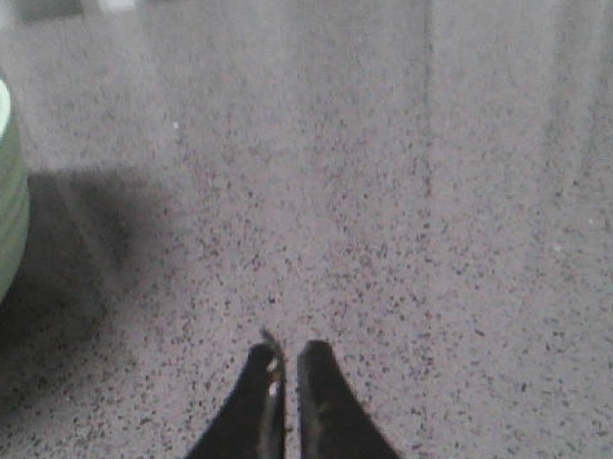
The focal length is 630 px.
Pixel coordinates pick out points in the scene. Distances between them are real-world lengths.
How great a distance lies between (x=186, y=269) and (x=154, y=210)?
5.6 centimetres

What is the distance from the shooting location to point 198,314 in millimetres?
283

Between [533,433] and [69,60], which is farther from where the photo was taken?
[69,60]

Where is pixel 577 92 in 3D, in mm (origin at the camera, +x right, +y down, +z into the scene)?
(162, -82, 386)

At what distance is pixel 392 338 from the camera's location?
0.859 feet

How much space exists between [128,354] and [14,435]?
52mm

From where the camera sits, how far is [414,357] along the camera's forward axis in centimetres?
25.3

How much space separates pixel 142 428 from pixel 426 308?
0.408 feet

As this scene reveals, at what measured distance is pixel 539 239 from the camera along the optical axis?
295 mm

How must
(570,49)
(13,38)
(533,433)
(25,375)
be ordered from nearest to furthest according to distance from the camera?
1. (533,433)
2. (25,375)
3. (570,49)
4. (13,38)

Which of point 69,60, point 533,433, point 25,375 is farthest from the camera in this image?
point 69,60

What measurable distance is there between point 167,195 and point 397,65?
0.630 ft

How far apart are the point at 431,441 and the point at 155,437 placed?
3.97 inches

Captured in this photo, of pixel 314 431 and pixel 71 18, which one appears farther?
pixel 71 18

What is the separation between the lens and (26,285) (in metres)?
0.31

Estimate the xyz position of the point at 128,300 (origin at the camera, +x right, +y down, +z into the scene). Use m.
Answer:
(-0.084, 0.033, 0.295)

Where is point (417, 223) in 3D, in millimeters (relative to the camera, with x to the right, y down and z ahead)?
(54, -3, 313)

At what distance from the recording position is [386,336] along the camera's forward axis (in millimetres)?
263

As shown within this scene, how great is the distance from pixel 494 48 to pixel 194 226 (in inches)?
9.94

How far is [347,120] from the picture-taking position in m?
0.39

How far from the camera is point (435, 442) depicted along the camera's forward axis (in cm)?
22.5

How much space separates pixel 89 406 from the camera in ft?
0.83

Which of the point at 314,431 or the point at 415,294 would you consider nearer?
the point at 314,431
